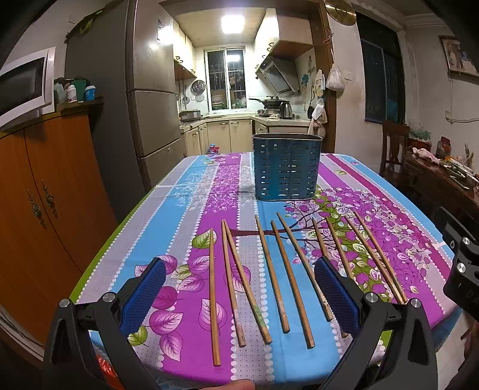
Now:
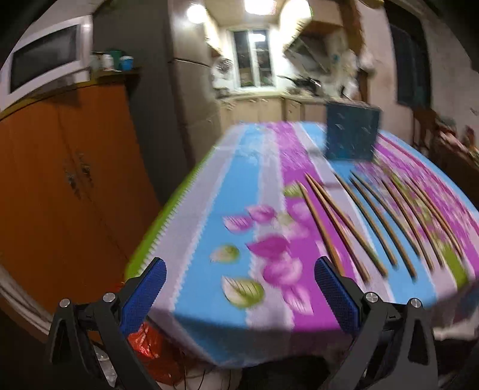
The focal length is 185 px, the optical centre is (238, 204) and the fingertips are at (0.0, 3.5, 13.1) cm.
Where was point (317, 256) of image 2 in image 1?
[199, 313]
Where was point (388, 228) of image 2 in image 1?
[293, 284]
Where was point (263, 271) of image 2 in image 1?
[150, 318]
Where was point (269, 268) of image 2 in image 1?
[154, 316]
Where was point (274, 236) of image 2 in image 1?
[166, 289]
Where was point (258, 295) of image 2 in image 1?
[142, 337]
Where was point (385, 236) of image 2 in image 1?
[286, 294]
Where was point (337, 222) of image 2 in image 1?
[231, 278]
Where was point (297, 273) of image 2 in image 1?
[175, 323]
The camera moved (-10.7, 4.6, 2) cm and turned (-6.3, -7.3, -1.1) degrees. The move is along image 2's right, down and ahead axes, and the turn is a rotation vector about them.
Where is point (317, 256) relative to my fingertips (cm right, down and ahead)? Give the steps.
In image 1: (199, 313)
Lens distortion: too large to triangulate
Estimated depth ≈ 17.8 cm
Right of the camera ≈ 8.3 cm
Down from the camera ≈ 5.6 cm
Offset = (right, down, depth) - fingertips = (8.3, 5.6, 17.8) - (0.0, 3.5, 13.1) = (8.3, 2.1, 4.7) cm
Between the fingers? no
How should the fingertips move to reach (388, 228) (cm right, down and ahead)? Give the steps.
In image 1: (293, 284)
Lens distortion: too large to triangulate
Estimated depth ≈ 18.2 cm
Right of the camera ≈ 19.6 cm
Down from the camera ≈ 3.1 cm
Offset = (right, down, depth) - fingertips = (19.6, 3.1, 18.2) - (0.0, 3.5, 13.1) = (19.6, -0.4, 5.1) cm
Between the fingers? no
